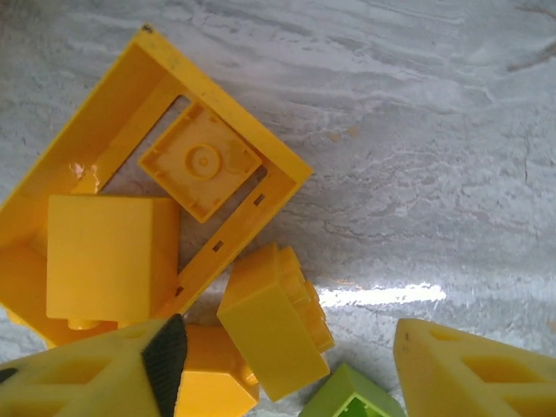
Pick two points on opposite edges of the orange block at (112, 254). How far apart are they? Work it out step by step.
Real size ≈ 3.9 cm
Edge pixels: (111, 321), (114, 196)
Apparent size = √((114 - 111)² + (321 - 196)²) = 125 px
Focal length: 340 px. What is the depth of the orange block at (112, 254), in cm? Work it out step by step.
Depth = focal length × real size / apparent size = 340 × 3.9 / 125 = 10.6 cm
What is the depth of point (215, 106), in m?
0.098
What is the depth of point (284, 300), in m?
0.092
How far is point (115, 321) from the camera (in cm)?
11.6
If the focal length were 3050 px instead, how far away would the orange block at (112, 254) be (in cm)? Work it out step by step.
Depth = focal length × real size / apparent size = 3050 × 3.9 / 125 = 95.2 cm
